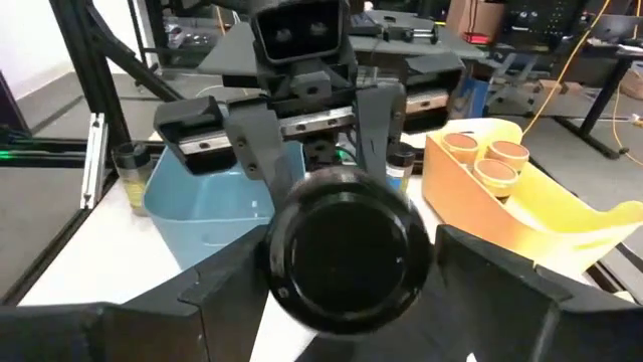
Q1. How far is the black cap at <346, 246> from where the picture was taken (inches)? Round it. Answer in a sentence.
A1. The black cap at <346, 246> lies at roughly 4 in from the camera.

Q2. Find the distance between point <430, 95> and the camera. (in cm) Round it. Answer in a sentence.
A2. Looking through the camera, point <430, 95> is about 20 cm away.

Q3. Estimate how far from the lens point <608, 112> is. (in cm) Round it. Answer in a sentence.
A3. Point <608, 112> is at a depth of 317 cm.

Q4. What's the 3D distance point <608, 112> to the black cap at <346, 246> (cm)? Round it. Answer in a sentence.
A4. The vector from point <608, 112> to the black cap at <346, 246> has a length of 418 cm.

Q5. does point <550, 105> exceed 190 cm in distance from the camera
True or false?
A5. True

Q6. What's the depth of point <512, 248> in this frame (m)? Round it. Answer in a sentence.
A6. Point <512, 248> lies at roughly 0.38 m from the camera.

